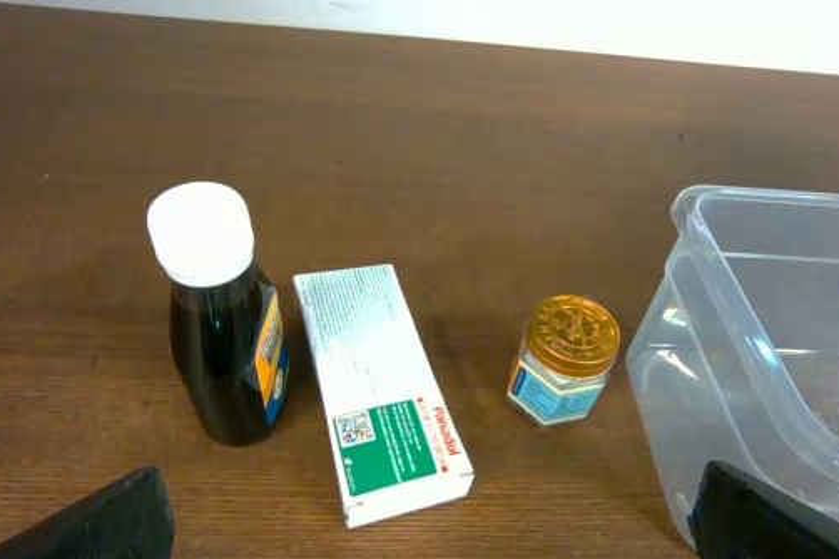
Please state the horizontal and vertical adjustment that aligns the gripper's axis with the white cap. Reply in plain English.
Jog 7.5cm left and 2.2cm up.
fingertips to the box at (405, 469), forward component along the gripper's axis only? Reply in plain English.
It's 8.7cm.
Robot self-check: advance 5cm in gripper direction; still short of the white cap? Answer yes or no.
Yes.
gripper axis vs the small gold-lidded jar: inside 4cm? Answer yes or no.
No.
Does the box at (405, 469) lie on the left-hand or right-hand side of the gripper? Reply in plain English.
My answer: left.
How much further along its pointing direction must the tool tip go to reach the level of the small gold-lidded jar? Reply in plain English.
About 12.4cm, forward only.
